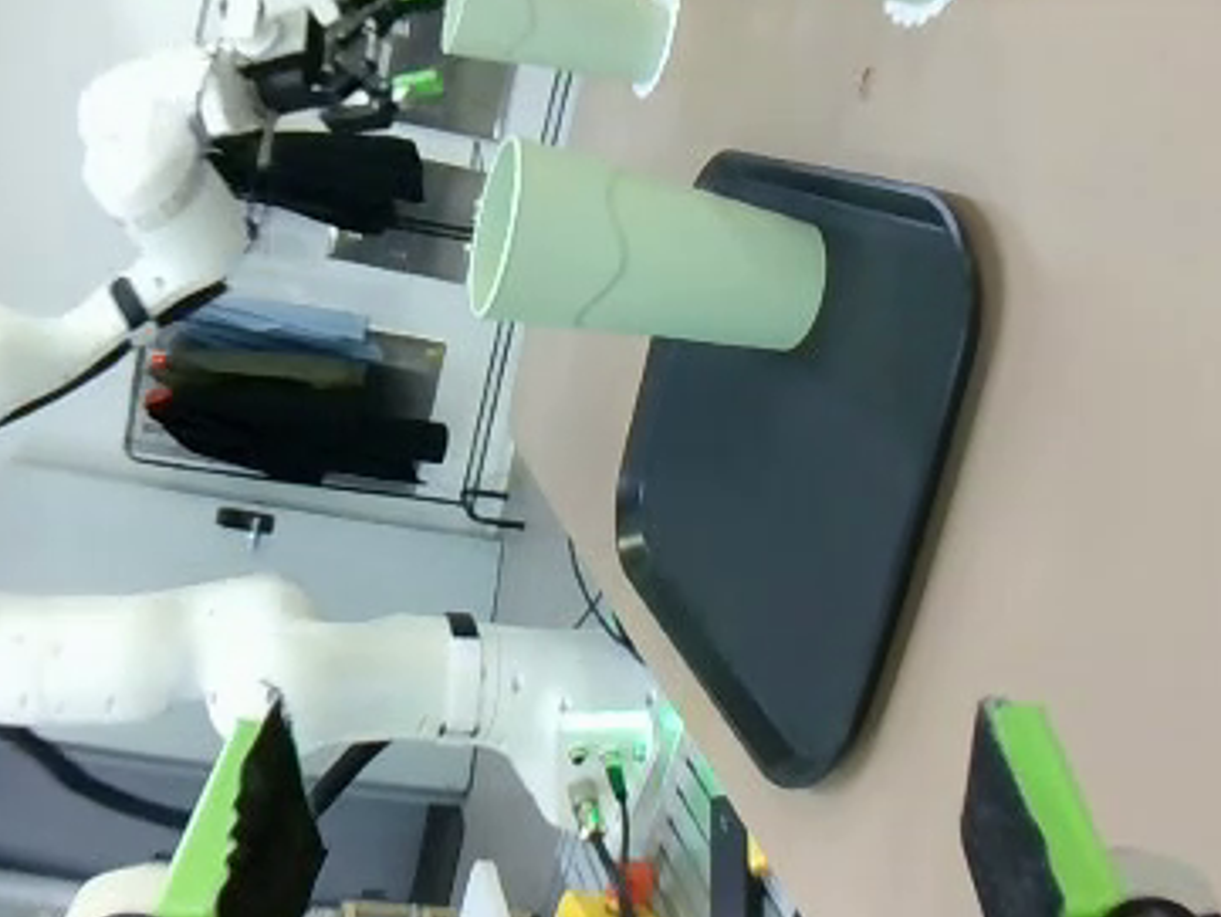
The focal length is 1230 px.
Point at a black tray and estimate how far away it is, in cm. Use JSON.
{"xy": [782, 472], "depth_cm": 59.1}
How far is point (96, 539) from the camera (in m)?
4.129
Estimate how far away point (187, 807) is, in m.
4.440
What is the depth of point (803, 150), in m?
0.635
